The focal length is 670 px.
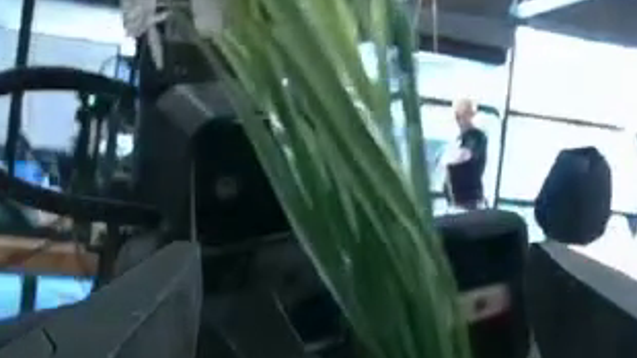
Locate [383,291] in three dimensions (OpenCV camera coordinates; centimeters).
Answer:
(1.4, 2.4, 14.3)

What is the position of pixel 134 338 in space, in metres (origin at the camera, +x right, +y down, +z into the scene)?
(-0.020, 0.017, 0.074)

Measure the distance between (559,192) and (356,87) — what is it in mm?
185

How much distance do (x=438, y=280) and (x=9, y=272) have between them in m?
1.620

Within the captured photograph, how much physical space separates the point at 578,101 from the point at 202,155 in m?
5.185

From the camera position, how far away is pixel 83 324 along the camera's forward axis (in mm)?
75

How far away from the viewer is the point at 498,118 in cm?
496.7

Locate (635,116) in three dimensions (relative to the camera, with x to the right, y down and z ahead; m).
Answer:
(2.384, -0.472, 5.001)

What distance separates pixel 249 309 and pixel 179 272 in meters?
0.085

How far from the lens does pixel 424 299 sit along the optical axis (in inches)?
5.55

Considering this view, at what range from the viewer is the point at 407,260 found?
0.142 meters

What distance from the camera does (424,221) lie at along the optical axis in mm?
145

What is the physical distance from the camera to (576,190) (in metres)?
0.293

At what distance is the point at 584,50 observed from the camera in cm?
493.9

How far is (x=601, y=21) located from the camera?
4.924m

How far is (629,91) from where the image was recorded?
196.04 inches
